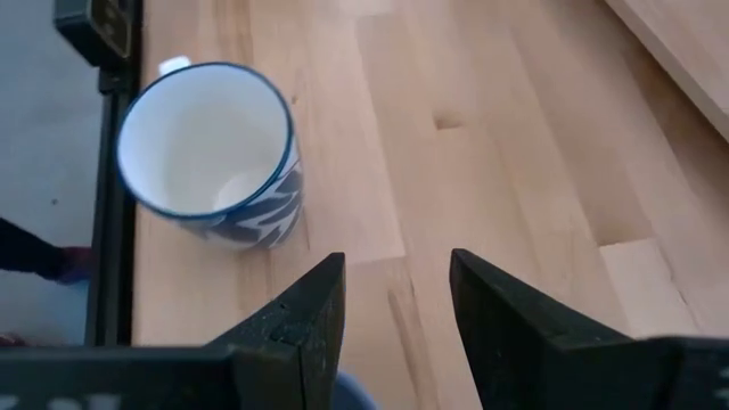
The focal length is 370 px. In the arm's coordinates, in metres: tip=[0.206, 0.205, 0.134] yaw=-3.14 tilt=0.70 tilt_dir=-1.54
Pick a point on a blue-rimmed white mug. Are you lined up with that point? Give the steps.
Blue-rimmed white mug: pixel (211, 161)
Spot straight below the gripper: (385, 307)
Error right in the picture ≈ -0.117 m
Error up in the picture ≈ 0.091 m
Picture right, in the arm's axes = (cos(yaw), sin(yaw)) = (cos(-3.14), sin(-3.14)) = (-1.000, -0.002)
Picture up, in the arm's axes = (-sin(yaw), cos(yaw)) = (0.002, -1.000)
Move = error right · picture right + error up · picture up = -0.117 · (-1.000, -0.002) + 0.091 · (0.002, -1.000) = (0.117, -0.091) m
Target = tip + move = (0.206, 0.205) + (0.117, -0.091) = (0.323, 0.114) m
Length of the move = √(0.117² + (-0.091)²) = 0.148 m
Lined up (within 0.02 m)? 0.148 ≥ 0.02, so no
